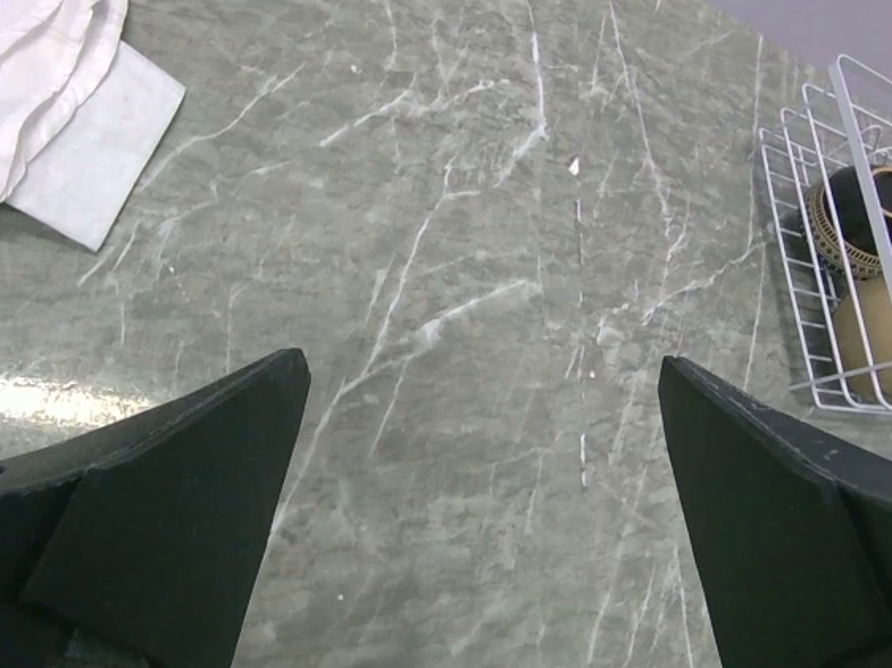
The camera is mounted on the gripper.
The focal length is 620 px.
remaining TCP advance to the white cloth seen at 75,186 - 13.6 cm
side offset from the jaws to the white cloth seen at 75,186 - 19.6 cm to the left
